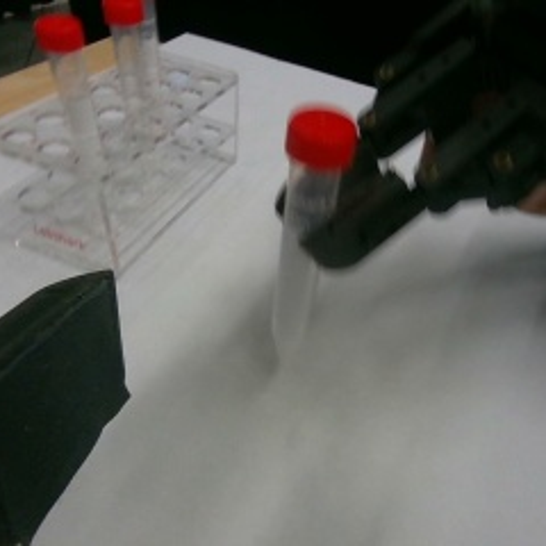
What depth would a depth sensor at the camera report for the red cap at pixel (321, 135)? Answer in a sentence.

I'd say 5.6 inches.

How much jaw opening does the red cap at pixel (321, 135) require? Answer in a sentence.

It measures about 0.8 inches.

